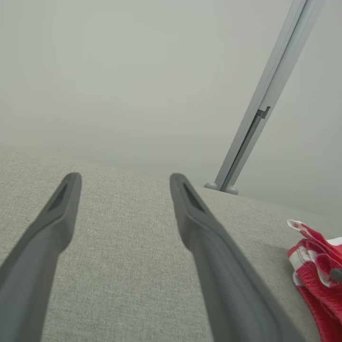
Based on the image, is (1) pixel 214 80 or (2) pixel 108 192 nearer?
(2) pixel 108 192

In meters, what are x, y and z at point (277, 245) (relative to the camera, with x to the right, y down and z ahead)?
(0.144, 0.101, 0.346)

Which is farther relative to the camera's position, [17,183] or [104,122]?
[104,122]

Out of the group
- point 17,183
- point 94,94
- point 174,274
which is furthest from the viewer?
point 94,94

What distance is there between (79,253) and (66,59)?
553 millimetres

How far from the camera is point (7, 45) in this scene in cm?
54.6

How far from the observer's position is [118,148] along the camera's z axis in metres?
0.70

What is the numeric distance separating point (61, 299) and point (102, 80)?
0.56 meters

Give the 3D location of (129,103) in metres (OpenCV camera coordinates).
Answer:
(-0.118, -0.192, 0.642)

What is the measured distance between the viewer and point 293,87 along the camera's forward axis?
0.66m

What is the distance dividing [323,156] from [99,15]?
74.1 cm

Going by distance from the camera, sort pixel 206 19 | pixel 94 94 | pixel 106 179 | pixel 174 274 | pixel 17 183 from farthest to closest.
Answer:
1. pixel 94 94
2. pixel 206 19
3. pixel 106 179
4. pixel 17 183
5. pixel 174 274

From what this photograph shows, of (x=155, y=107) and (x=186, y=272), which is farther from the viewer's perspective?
(x=155, y=107)

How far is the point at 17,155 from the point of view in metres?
0.37

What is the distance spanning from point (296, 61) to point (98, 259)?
0.67 metres

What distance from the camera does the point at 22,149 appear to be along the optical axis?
398 millimetres

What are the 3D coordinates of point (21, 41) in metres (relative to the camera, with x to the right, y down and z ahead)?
(-0.394, -0.348, 0.546)

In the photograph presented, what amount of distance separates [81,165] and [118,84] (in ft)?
1.04

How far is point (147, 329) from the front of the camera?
0.619 feet

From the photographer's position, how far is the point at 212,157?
73.3cm

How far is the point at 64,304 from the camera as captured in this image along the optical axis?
0.18m

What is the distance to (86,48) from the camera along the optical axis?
0.57m

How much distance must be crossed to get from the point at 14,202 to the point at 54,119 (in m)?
0.46
